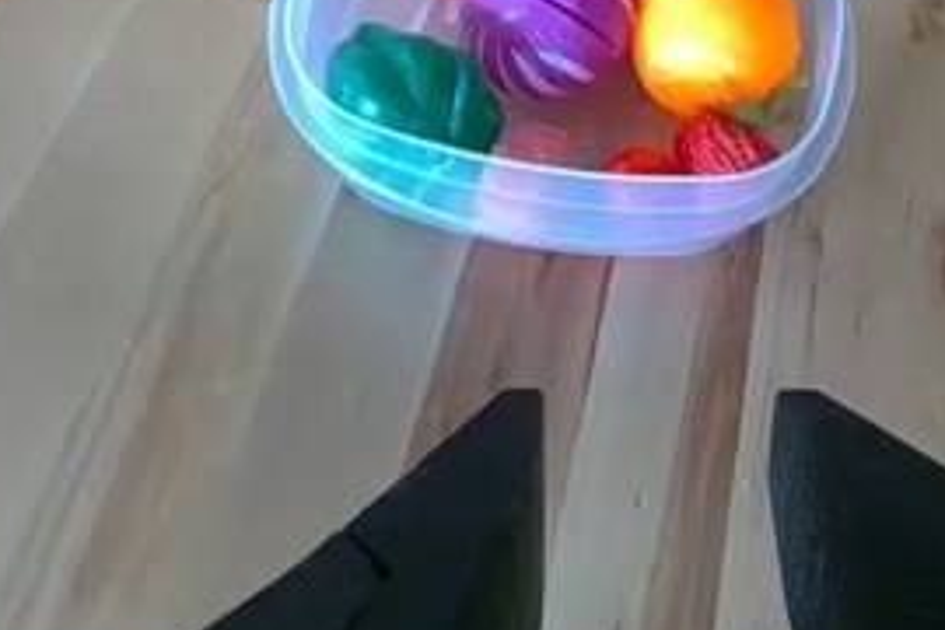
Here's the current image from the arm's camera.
1. If I put my fingers on the right side of the green pepper located at x=407, y=82, from the camera's view, are they between the green pepper located at x=407, y=82 and the strawberry located at x=719, y=148?
yes
2. Would a robot that believes the green pepper located at x=407, y=82 is further right than the strawberry located at x=719, y=148 in this view be mistaken?
yes
